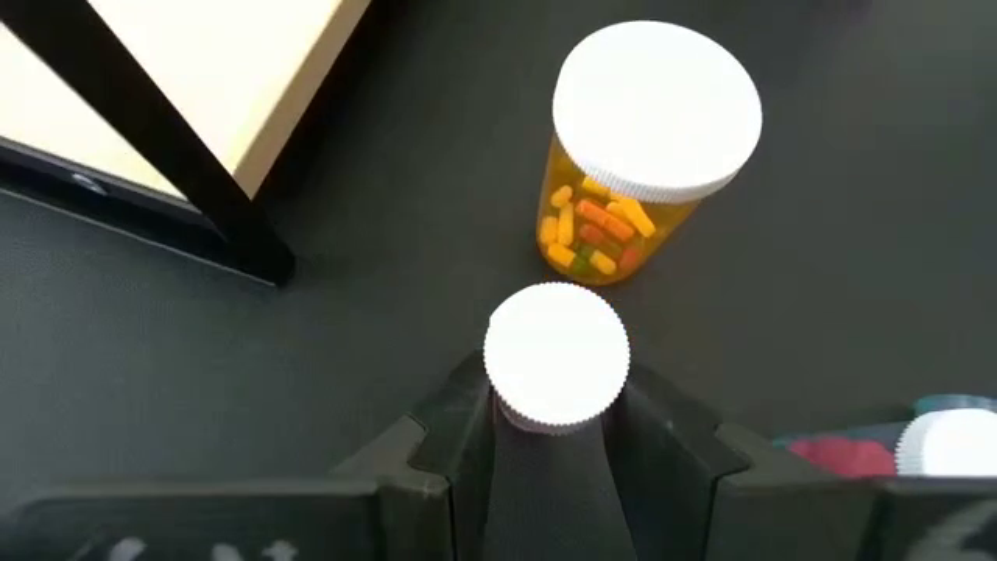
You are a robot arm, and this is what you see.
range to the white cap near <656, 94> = 112 mm.
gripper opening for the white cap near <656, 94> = 45 mm.
